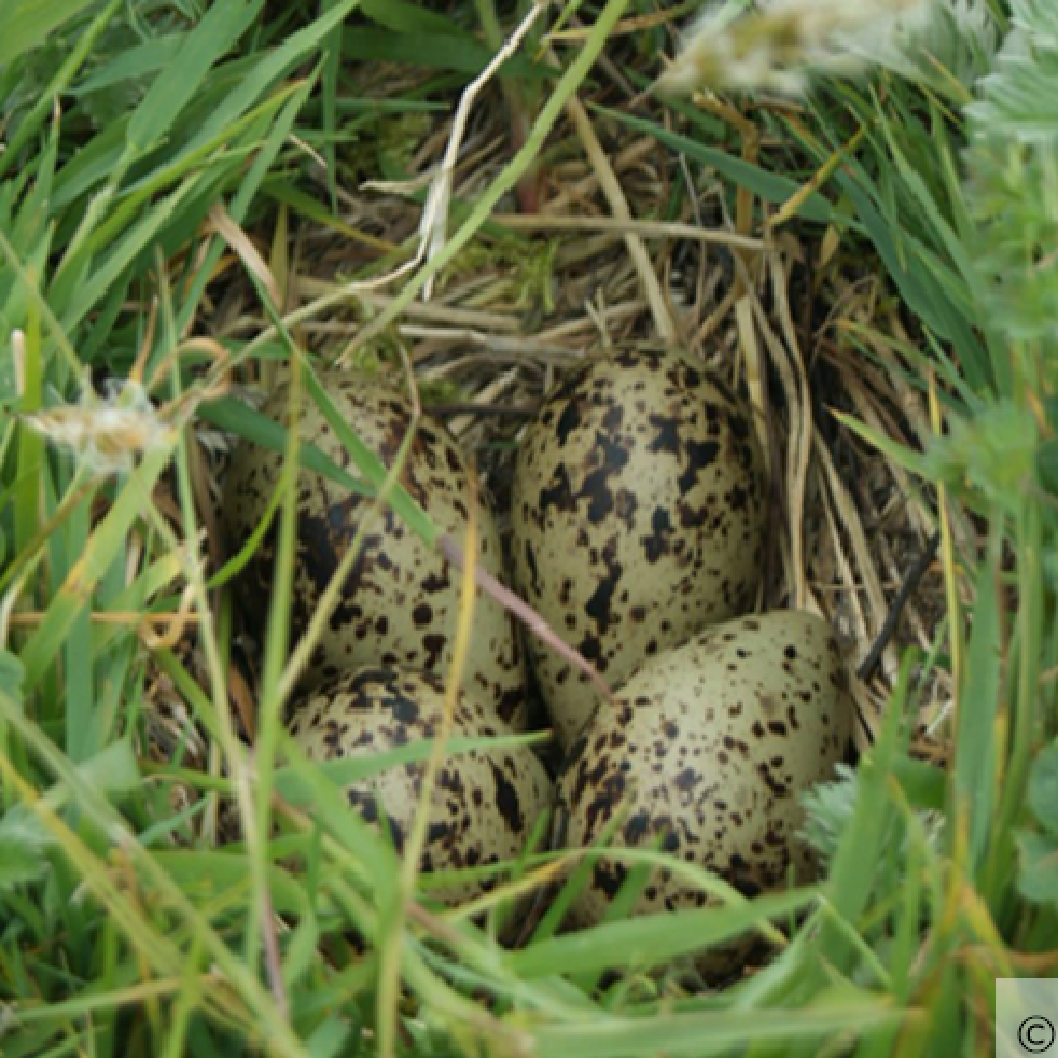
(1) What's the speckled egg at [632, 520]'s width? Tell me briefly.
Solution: Maybe 0.028 meters.
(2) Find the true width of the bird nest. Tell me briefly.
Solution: 0.099 meters
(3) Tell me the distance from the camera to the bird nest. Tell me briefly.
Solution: 0.305 meters, roughly.
